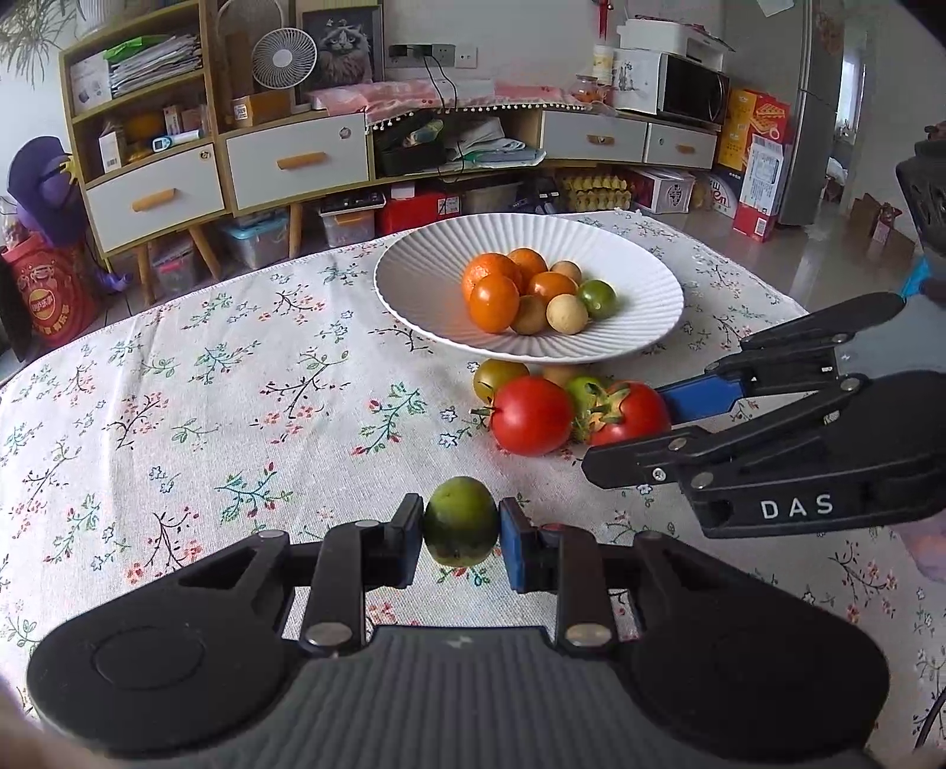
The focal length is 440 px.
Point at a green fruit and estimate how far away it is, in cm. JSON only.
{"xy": [461, 516], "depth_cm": 14.0}
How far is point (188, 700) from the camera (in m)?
0.04
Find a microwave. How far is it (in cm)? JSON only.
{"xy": [661, 84], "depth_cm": 114.4}
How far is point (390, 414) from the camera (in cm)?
23.4
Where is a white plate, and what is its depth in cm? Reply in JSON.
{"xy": [418, 273], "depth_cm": 30.7}
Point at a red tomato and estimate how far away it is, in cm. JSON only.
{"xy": [530, 423], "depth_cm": 20.4}
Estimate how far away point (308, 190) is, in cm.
101.3
